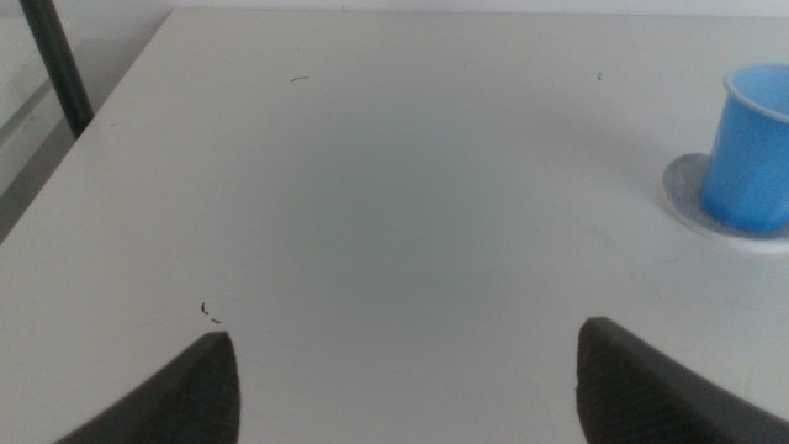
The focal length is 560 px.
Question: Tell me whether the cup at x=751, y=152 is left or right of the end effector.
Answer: Right, I think.

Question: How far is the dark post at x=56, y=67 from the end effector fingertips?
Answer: That's about 39.1 cm.

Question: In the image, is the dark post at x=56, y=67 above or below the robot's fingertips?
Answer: The dark post at x=56, y=67 appears above the robot's fingertips in the image.

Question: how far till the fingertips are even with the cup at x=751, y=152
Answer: 19.1 cm more.

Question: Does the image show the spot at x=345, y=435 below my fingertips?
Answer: Yes.

